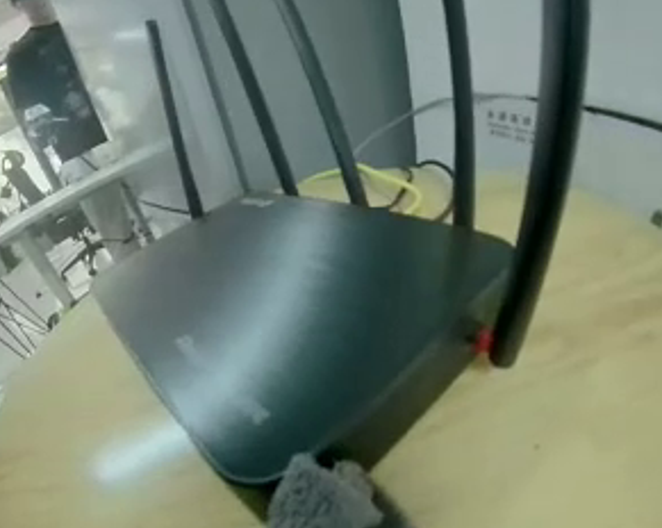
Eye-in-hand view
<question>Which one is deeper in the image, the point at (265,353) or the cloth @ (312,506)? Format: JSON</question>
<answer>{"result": "point at (265,353)"}</answer>
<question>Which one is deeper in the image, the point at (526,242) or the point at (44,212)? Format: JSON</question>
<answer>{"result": "point at (44,212)"}</answer>
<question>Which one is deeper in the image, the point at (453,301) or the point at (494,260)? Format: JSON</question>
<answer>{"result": "point at (494,260)"}</answer>
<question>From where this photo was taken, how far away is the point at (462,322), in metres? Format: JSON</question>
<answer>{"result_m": 0.133}</answer>
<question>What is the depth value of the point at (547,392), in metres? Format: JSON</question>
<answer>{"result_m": 0.140}</answer>
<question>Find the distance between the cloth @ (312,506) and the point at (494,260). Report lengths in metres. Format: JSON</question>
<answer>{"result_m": 0.136}</answer>
